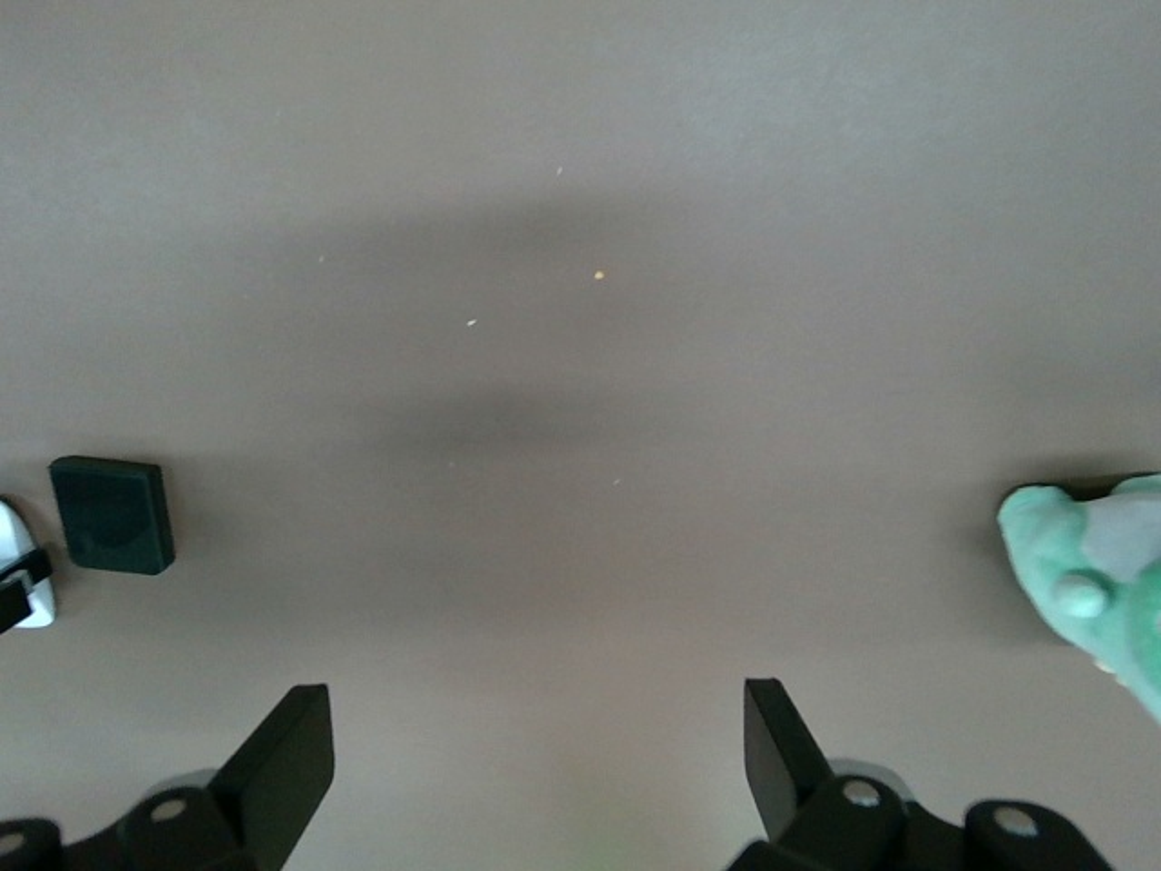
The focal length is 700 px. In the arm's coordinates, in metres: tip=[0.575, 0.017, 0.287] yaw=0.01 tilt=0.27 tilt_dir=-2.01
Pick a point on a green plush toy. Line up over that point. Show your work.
Green plush toy: at (1085, 557)
Spot straight below the gripper: (619, 370)
Gap right in the image: about 0.253 m
Gap up in the image: about -0.078 m
Image right, in the arm's axes = (cos(yaw), sin(yaw)) = (cos(0.01), sin(0.01)) = (1.000, 0.010)
Image up, in the arm's axes = (-sin(yaw), cos(yaw)) = (-0.010, 1.000)
Move = gap right * image right + gap up * image up = 0.253 * (1.000, 0.010) + (-0.078) * (-0.010, 1.000) = (0.254, -0.075) m
Goal = tip + move = (0.575, 0.017) + (0.254, -0.075) = (0.829, -0.058) m
Distance to move = sqrt(0.254^2 + (-0.075)^2) = 0.265 m
Lined up before the move (within 0.02 m)? 0.265 >= 0.02, so no
